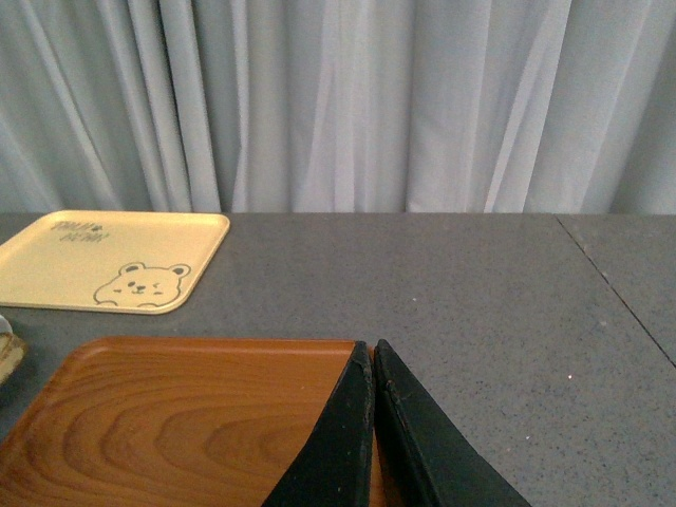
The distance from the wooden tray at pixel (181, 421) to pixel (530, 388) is 31 cm.
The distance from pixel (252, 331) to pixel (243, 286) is 8 cm.
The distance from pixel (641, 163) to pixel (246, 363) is 64 cm.
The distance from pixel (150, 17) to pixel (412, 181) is 42 cm.
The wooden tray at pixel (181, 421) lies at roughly 36 cm from the camera.
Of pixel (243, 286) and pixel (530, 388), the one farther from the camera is pixel (243, 286).
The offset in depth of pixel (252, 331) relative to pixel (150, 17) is -7 cm.
